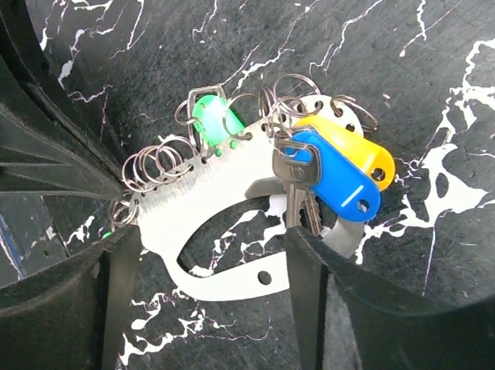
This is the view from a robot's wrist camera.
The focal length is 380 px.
Which object has less sideways clearance from the picture's left border, the yellow tag at x=366, y=155 or the green-tagged key at x=210, y=108?
Answer:
the green-tagged key
If the wrist camera rolled 180 degrees about its lens axis, on which side of the green-tagged key at x=210, y=108 would the yellow tag at x=366, y=155 appear, right or left?
Answer:
left
